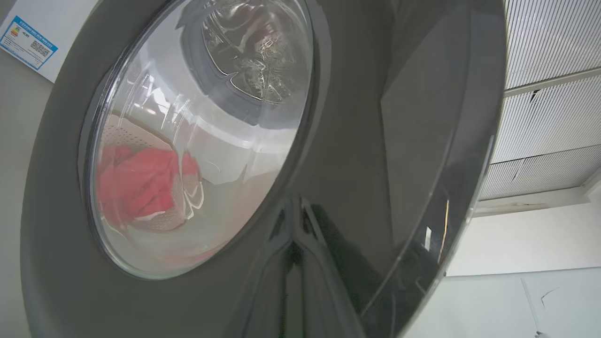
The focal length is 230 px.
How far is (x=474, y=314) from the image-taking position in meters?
1.312

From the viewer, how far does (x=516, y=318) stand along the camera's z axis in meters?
1.209

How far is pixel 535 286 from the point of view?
1.246 metres

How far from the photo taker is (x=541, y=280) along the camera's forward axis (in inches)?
49.21

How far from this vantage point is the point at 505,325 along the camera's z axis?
1214 mm

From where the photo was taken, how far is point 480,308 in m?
1.319
